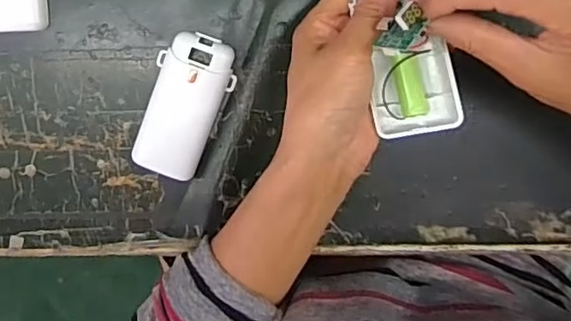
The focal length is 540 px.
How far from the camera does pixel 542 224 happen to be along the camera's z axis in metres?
0.390

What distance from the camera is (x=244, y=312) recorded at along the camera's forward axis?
341 millimetres

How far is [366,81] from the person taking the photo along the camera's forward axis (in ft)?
0.978

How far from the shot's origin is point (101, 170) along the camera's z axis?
1.180 feet

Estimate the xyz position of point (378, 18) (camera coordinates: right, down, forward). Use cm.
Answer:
(4.8, -7.6, 29.6)

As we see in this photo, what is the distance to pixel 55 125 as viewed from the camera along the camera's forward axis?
1.149 ft

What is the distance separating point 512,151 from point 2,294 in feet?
3.835

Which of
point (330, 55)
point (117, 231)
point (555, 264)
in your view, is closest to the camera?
point (330, 55)

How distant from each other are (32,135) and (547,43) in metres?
0.303

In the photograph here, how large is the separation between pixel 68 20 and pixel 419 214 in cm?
26.4

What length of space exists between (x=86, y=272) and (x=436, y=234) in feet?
3.256

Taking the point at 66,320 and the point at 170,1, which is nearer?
the point at 170,1

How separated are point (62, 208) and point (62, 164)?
0.031 metres

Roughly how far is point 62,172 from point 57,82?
62 millimetres

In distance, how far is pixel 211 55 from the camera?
1.097 ft

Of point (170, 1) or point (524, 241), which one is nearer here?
point (170, 1)

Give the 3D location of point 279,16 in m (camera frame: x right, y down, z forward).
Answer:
(-0.004, -0.092, 0.346)

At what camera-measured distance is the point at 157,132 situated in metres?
0.345

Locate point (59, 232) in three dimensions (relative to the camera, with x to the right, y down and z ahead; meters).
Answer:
(-0.158, 0.051, 0.368)

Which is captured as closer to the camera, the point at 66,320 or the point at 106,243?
the point at 106,243

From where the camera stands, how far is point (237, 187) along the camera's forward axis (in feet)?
1.197

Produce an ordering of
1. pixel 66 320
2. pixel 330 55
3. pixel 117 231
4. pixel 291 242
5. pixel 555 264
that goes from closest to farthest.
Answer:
pixel 330 55
pixel 291 242
pixel 117 231
pixel 555 264
pixel 66 320

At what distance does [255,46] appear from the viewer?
349 millimetres
